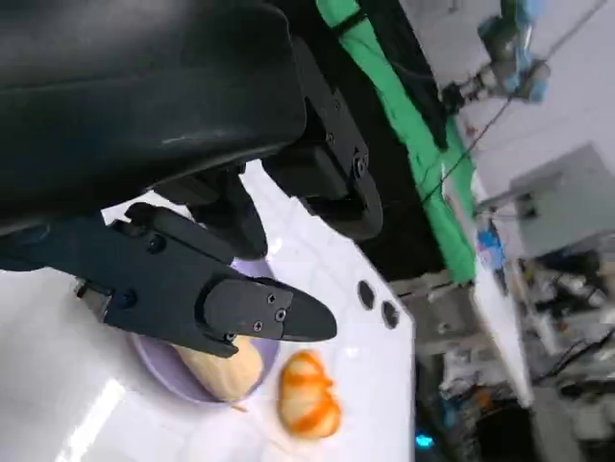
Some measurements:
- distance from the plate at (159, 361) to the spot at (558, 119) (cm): 172.9
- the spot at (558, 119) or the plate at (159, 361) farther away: spot at (558, 119)
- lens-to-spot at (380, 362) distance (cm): 61.8
